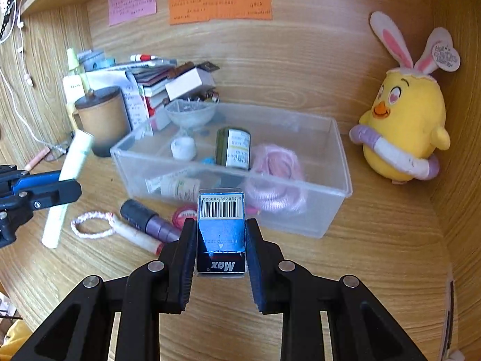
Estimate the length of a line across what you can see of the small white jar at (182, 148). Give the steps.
True size ≈ 3.9 cm
Endpoints: (170, 148), (195, 148)
Size in pixels = 195 − 170 = 25 px
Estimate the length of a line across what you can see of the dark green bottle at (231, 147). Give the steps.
True size ≈ 3.9 cm
Endpoints: (216, 146), (249, 149)
Size in pixels = √((249 − 216)² + (149 − 146)²) = 33 px
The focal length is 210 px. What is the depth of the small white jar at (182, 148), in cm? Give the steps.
Depth = focal length × true size / size in pixels = 210 × 3.9 / 25 = 32.8 cm
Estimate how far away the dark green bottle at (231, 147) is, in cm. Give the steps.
Depth = focal length × true size / size in pixels = 210 × 3.9 / 33 = 24.8 cm
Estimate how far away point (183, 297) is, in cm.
6.9
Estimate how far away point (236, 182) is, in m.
0.196
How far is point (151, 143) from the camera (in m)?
0.301
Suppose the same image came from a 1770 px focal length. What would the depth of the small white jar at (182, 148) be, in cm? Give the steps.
Depth = focal length × true size / size in pixels = 1770 × 3.9 / 25 = 276.1 cm
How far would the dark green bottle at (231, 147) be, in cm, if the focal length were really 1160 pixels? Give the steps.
Depth = focal length × true size / size in pixels = 1160 × 3.9 / 33 = 137.1 cm
